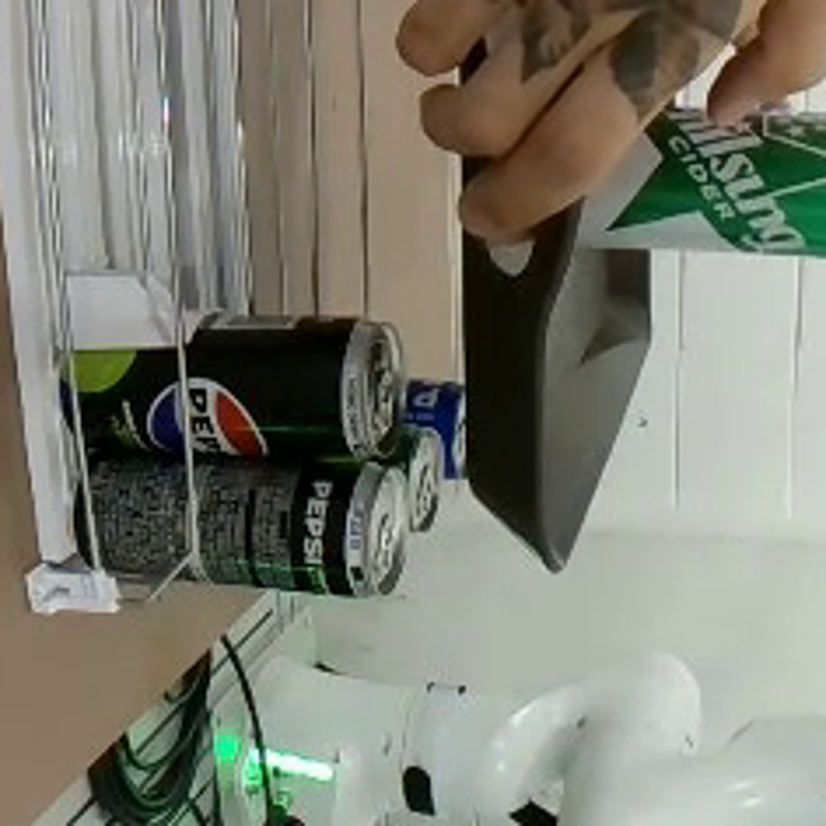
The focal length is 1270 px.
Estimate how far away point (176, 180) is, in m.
0.586
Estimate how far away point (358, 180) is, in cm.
85.6
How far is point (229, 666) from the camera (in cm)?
105.8
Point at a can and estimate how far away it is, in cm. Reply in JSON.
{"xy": [274, 383], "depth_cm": 47.4}
